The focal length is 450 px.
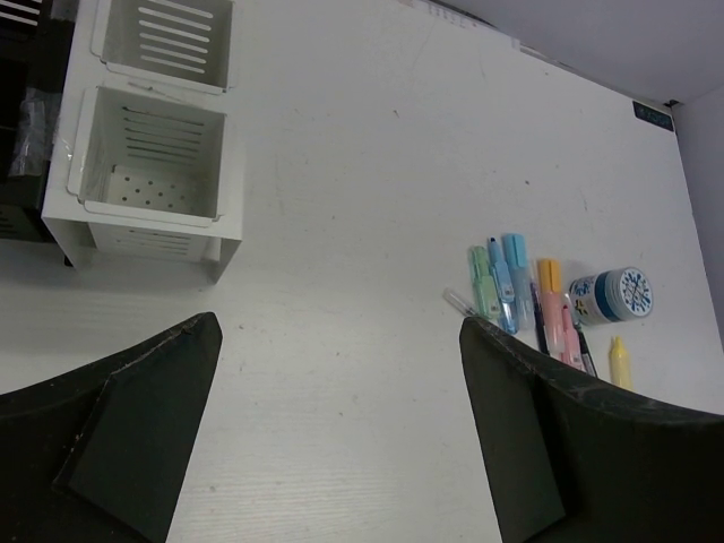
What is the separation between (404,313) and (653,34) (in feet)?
2.020

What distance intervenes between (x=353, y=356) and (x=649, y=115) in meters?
0.716

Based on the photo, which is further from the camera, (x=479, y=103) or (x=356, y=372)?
(x=479, y=103)

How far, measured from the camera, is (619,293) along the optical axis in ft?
1.687

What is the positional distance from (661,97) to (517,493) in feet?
3.179

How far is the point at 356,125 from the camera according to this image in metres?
0.498

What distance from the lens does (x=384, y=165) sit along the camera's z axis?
0.500 metres

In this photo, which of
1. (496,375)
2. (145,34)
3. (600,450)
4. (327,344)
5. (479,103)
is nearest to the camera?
(600,450)

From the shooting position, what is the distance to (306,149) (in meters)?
0.463

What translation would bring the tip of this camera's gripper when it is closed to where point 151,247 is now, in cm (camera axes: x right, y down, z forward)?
(-14.2, -3.8, 17.1)

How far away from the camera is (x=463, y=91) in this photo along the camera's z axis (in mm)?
583

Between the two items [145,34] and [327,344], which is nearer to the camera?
[145,34]

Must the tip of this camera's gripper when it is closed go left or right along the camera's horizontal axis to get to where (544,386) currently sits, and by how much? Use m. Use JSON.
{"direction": "right", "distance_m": 0.042}

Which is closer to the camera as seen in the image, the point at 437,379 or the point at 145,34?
the point at 145,34

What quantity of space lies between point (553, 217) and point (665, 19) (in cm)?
35.9

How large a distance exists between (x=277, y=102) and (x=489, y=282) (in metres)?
0.305

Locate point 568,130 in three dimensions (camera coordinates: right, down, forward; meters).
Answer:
(0.322, -0.217, 0.660)

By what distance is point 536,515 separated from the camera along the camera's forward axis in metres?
0.087

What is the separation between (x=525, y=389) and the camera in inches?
3.63

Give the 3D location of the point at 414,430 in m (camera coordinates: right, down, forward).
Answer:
(0.061, 0.154, 0.440)

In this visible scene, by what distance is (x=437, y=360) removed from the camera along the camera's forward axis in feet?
1.541

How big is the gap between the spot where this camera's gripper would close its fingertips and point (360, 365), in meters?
0.292

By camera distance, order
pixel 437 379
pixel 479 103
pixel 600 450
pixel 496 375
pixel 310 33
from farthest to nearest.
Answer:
pixel 479 103 > pixel 310 33 > pixel 437 379 > pixel 496 375 > pixel 600 450

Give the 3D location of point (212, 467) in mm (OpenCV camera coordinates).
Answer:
(-115, 156, 358)

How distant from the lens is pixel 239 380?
38.3cm

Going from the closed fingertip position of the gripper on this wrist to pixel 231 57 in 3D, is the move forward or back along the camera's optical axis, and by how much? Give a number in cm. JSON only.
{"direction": "forward", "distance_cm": 15.2}

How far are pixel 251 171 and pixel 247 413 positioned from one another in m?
0.226
